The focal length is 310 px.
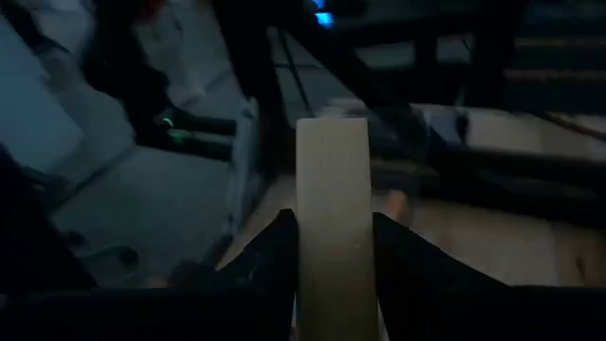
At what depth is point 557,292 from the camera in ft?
0.116

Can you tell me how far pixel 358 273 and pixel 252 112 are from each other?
0.267m

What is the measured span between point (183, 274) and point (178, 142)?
9.35 inches

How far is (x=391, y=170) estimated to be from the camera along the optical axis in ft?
1.171

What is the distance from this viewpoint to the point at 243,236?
1.096ft

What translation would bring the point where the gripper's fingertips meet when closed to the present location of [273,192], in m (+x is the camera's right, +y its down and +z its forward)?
(-0.047, 0.007, 0.264)

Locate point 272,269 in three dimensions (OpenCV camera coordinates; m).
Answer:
(-0.007, 0.021, 0.066)

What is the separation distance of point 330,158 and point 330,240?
1.01 inches

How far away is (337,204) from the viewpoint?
0.316ft

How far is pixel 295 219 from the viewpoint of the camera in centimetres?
9.7

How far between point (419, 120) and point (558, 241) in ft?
0.535

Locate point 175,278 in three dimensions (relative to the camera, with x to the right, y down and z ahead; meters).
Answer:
(-0.129, 0.107, 0.309)

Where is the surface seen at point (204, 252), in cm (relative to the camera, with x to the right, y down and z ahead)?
(-10.7, 8.6, 32.9)

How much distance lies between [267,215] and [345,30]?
1.478 ft

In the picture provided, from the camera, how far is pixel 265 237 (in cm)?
8.3

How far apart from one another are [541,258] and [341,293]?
0.263m

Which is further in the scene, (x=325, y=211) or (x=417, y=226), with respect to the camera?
(x=417, y=226)

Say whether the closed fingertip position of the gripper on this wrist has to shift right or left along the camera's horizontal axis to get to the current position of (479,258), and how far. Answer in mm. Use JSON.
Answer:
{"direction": "right", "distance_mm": 147}

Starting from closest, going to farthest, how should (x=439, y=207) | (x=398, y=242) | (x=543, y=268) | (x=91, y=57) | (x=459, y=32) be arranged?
1. (x=398, y=242)
2. (x=543, y=268)
3. (x=439, y=207)
4. (x=91, y=57)
5. (x=459, y=32)

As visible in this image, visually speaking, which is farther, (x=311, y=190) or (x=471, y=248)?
(x=471, y=248)

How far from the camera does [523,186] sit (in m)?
0.301

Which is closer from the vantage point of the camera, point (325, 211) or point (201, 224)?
point (325, 211)

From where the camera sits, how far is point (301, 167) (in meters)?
0.099

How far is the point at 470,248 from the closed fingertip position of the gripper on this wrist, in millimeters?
231

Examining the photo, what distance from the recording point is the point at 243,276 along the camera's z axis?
6.2 cm

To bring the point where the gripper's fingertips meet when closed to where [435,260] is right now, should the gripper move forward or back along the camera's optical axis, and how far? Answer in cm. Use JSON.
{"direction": "back", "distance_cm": 4.0}

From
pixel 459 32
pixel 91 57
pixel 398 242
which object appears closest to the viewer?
pixel 398 242
